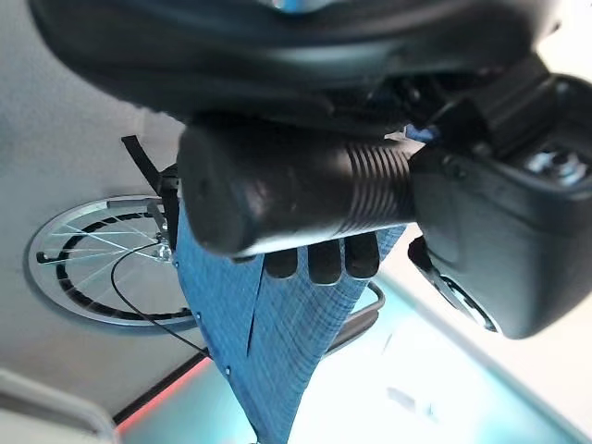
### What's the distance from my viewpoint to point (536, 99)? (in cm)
The depth is 4.8 centimeters.

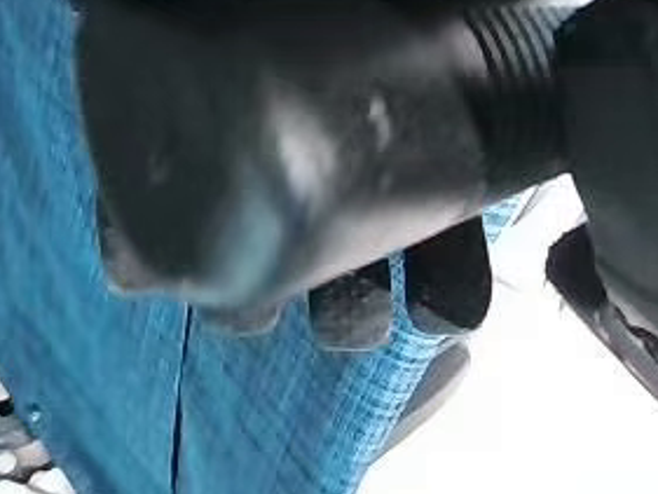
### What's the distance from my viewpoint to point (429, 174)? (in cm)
The depth is 7.9 centimeters.

